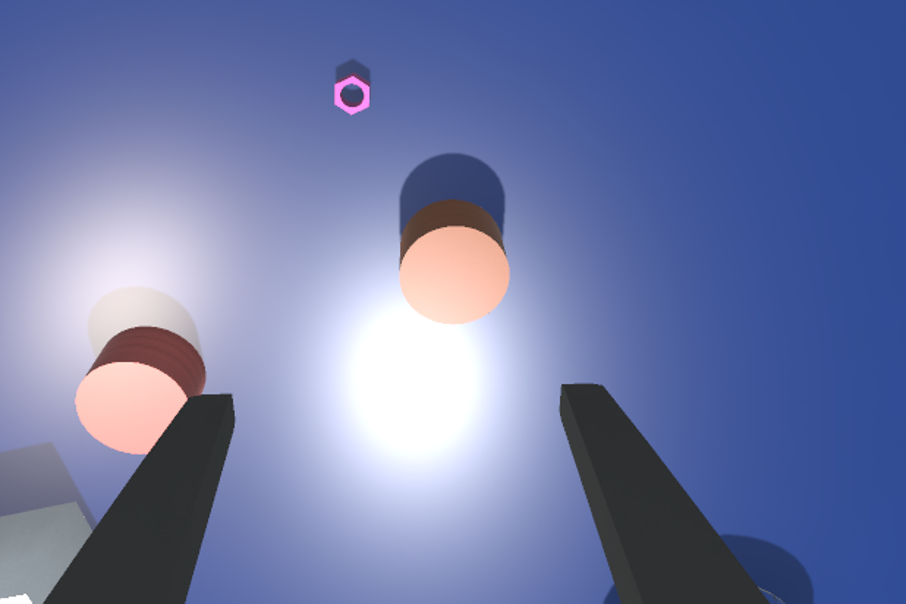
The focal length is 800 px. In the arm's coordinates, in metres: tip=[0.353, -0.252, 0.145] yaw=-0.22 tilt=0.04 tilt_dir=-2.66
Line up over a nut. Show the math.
Nut: at (346, 103)
Going straight down, the gripper lands at: (403, 195)
Gap right in the picture ≈ -0.016 m
Gap up in the picture ≈ 0.029 m
Picture right, in the arm's axes = (cos(yaw), sin(yaw)) = (cos(-0.22), sin(-0.22)) = (0.976, -0.218)
Picture up, in the arm's axes = (-sin(yaw), cos(yaw)) = (0.218, 0.976)
Move = gap right · picture right + gap up · picture up = -0.016 · (0.976, -0.218) + 0.029 · (0.218, 0.976) = (-0.009, 0.032) m
Target = tip + move = (0.353, -0.252) + (-0.009, 0.032) = (0.344, -0.220) m
Distance to move = √((-0.009)² + 0.032²) = 0.033 m
Lined up before the move (within 0.02 m)? 0.033 ≥ 0.02, so no
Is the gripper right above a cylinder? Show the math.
Cylinder: at (453, 263)
Going straight down, the gripper lands at: (403, 195)
Gap right in the picture ≈ 0.014 m
Gap up in the picture ≈ -0.013 m
Picture right, in the arm's axes = (cos(yaw), sin(yaw)) = (cos(-0.22), sin(-0.22)) = (0.976, -0.218)
Picture up, in the arm's axes = (-sin(yaw), cos(yaw)) = (0.218, 0.976)
Move = gap right · picture right + gap up · picture up = 0.014 · (0.976, -0.218) + (-0.013) · (0.218, 0.976) = (0.011, -0.016) m
Target = tip + move = (0.353, -0.252) + (0.011, -0.016) = (0.364, -0.268) m
Distance to move = √(0.011² + (-0.016)²) = 0.019 m
Lined up (within 0.02 m)? 0.019 < 0.02, so yes
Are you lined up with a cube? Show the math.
Cube: at (10, 557)
Going straight down, the gripper lands at: (403, 195)
Gap right in the picture ≈ -0.135 m
Gap up in the picture ≈ -0.122 m
Picture right, in the arm's axes = (cos(yaw), sin(yaw)) = (cos(-0.22), sin(-0.22)) = (0.976, -0.218)
Picture up, in the arm's axes = (-sin(yaw), cos(yaw)) = (0.218, 0.976)
Move = gap right · picture right + gap up · picture up = -0.135 · (0.976, -0.218) + (-0.122) · (0.218, 0.976) = (-0.158, -0.090) m
Target = tip + move = (0.353, -0.252) + (-0.158, -0.090) = (0.195, -0.342) m
Distance to move = √((-0.158)² + (-0.090)²) = 0.182 m
Lined up (within 0.02 m)? 0.182 ≥ 0.02, so no
